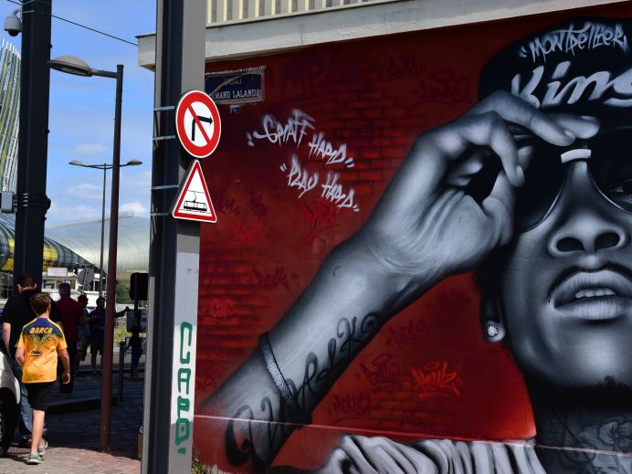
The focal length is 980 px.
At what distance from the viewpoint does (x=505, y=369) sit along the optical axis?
24.3 ft

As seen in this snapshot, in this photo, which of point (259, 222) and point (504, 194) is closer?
point (504, 194)

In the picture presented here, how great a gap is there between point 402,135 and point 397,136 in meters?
0.04

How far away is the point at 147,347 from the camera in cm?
681

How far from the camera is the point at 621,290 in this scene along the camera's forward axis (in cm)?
700

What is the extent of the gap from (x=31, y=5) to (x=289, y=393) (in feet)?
22.0

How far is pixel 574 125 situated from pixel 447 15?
1.39m

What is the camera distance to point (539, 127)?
7.43m

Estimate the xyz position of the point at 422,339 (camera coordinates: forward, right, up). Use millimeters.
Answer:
(7886, 861, -828)

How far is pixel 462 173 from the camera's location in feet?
25.7

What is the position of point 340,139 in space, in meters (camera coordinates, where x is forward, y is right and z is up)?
(8.50, 0.21, 0.85)

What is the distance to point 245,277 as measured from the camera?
29.5 feet

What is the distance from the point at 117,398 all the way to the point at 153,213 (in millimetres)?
9714

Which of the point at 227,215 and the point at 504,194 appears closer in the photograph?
the point at 504,194

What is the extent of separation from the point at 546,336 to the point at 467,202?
124 cm

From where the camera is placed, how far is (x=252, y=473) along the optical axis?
8741 millimetres

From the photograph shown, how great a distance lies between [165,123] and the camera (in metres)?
6.85

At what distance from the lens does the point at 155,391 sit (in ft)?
22.1

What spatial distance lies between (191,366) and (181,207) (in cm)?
112

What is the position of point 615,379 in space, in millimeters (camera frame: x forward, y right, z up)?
(6951, 2134, -1017)
